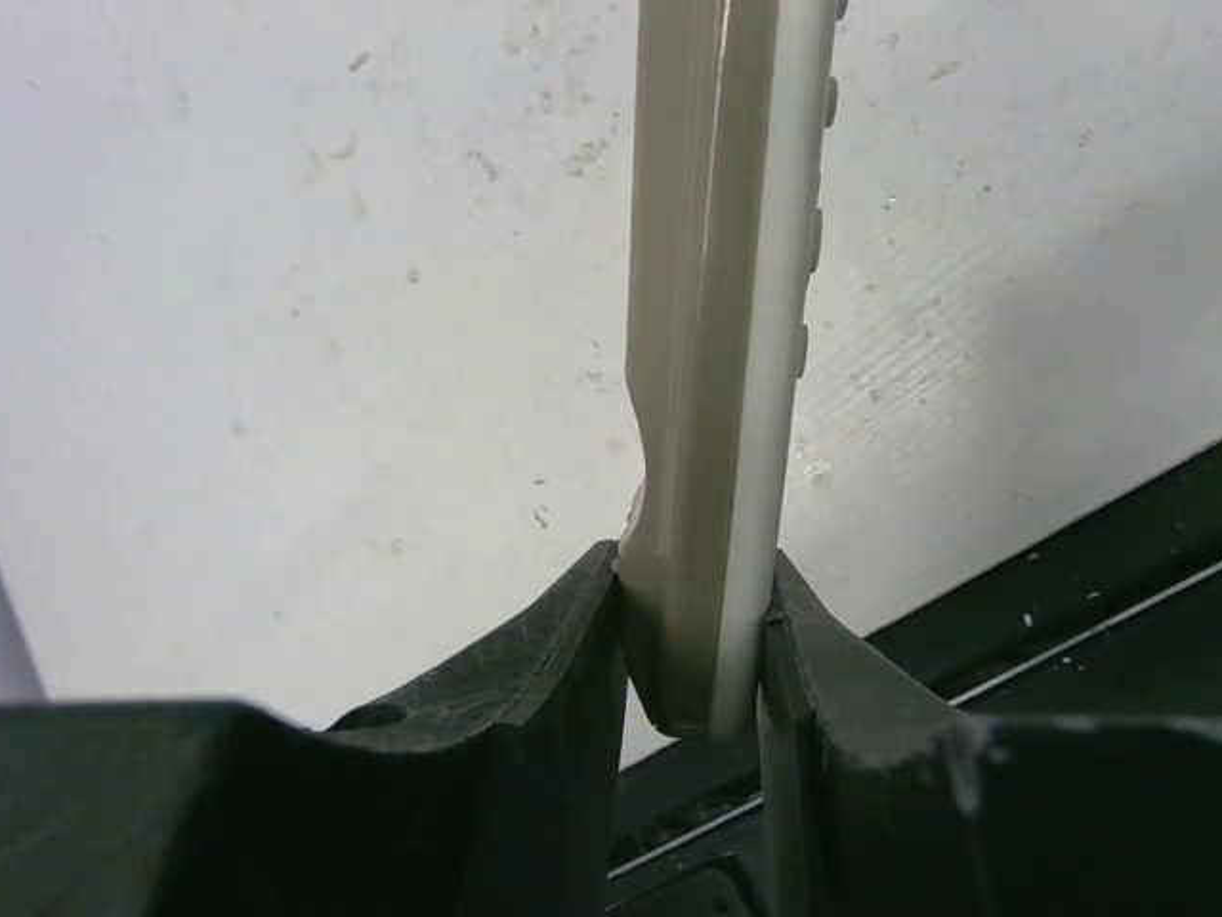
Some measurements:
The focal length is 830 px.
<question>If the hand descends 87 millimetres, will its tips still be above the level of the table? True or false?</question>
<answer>True</answer>
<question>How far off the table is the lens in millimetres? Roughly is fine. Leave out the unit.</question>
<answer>301</answer>
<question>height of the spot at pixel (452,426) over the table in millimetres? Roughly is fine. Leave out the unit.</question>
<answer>0</answer>
